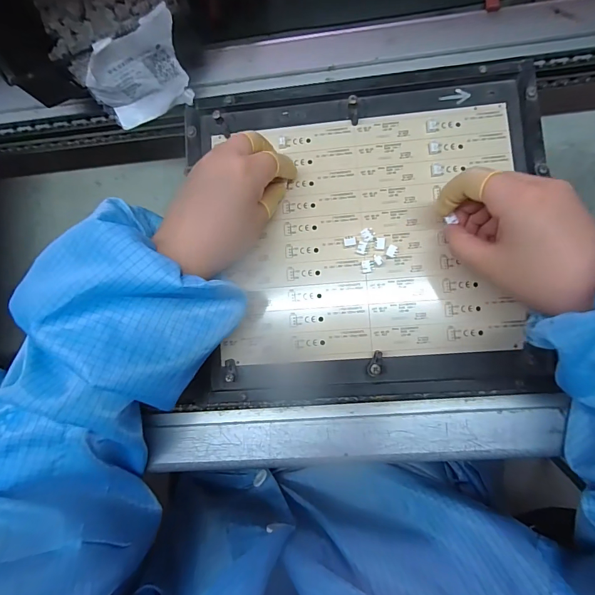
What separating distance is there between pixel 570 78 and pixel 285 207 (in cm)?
29.7

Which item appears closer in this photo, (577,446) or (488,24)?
(577,446)

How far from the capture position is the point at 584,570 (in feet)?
0.859

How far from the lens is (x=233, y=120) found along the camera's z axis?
0.335 m

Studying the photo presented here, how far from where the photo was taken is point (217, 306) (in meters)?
0.268

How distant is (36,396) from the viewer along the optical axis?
22.3 centimetres

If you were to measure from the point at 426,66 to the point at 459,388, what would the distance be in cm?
27.7

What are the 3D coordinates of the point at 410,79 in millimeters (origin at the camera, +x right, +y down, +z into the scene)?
(99, -190, 320)

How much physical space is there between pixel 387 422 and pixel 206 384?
156mm

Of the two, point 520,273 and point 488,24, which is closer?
point 520,273

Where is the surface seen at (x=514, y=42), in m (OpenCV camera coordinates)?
(0.183, -0.215, 0.309)

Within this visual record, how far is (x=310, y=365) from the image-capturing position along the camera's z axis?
0.317m

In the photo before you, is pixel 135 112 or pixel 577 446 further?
pixel 135 112

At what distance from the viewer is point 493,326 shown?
303 mm

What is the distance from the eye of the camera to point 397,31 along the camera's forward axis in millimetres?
316

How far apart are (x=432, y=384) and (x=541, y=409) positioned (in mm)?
82

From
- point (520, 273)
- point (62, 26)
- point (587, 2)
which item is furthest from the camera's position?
point (62, 26)

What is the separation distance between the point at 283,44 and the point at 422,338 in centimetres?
29.5

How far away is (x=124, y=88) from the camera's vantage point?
0.318m

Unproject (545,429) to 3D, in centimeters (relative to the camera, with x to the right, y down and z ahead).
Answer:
(19.1, 10.2, 28.2)

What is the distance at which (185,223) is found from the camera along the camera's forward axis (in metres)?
0.256

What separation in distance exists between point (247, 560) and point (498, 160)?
365 mm

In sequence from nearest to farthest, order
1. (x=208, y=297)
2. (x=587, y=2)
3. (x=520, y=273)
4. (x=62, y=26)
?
1. (x=520, y=273)
2. (x=208, y=297)
3. (x=587, y=2)
4. (x=62, y=26)
